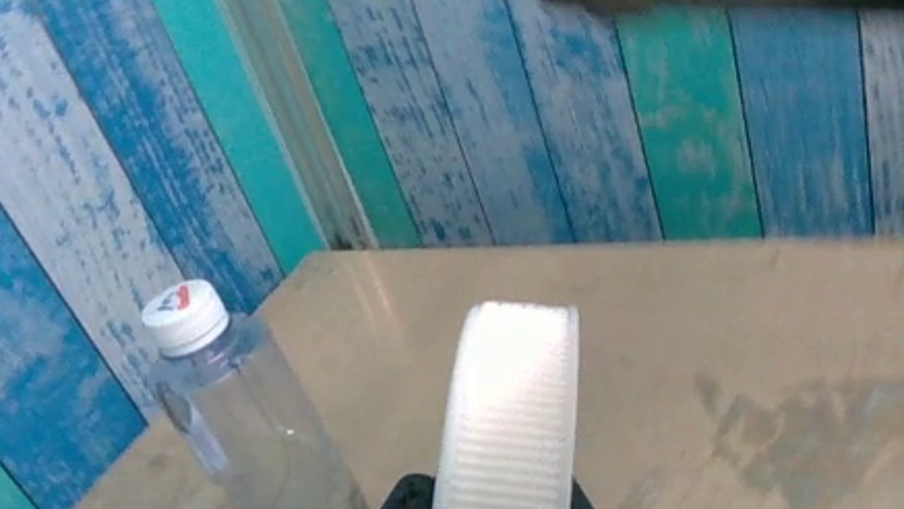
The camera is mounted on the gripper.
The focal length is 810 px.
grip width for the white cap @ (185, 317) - 1.2 in.
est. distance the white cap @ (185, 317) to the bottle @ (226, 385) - 1.3 in.
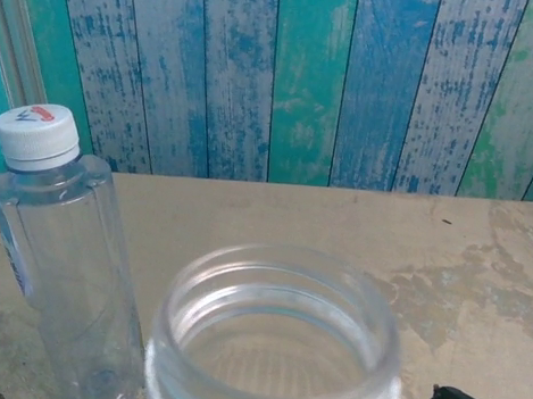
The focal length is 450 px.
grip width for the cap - 1.2 in.
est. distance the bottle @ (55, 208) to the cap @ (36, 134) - 1.2 in.
